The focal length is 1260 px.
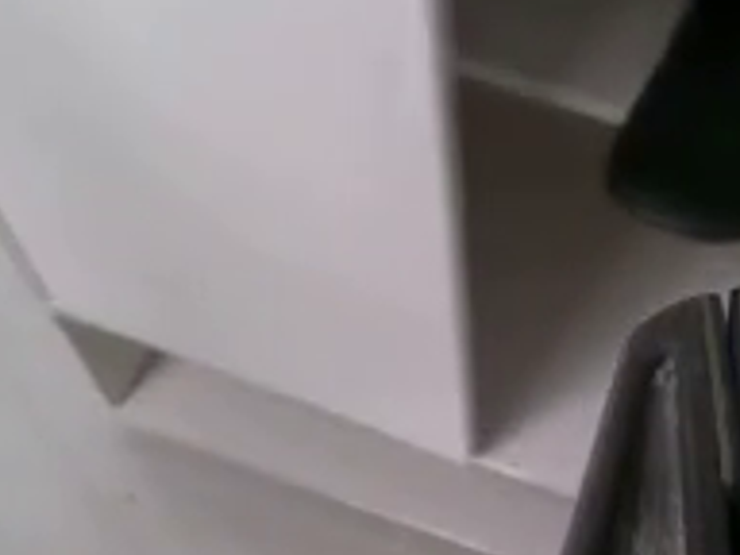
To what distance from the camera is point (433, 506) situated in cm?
86.5

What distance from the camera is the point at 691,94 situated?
0.54 meters

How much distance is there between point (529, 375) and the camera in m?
0.76

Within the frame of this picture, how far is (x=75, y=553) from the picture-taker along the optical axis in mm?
904

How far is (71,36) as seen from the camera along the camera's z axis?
1.842 ft

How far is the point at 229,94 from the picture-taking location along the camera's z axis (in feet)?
1.78

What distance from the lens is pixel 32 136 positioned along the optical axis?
2.114 feet

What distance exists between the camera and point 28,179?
0.68 metres

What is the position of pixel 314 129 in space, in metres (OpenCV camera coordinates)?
(-0.019, -0.059, 0.537)

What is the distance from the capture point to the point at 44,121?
0.63m

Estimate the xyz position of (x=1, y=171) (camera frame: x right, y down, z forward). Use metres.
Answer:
(-0.175, -0.050, 0.687)

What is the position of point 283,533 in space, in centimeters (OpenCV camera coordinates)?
(-5.6, 17.7, 89.1)
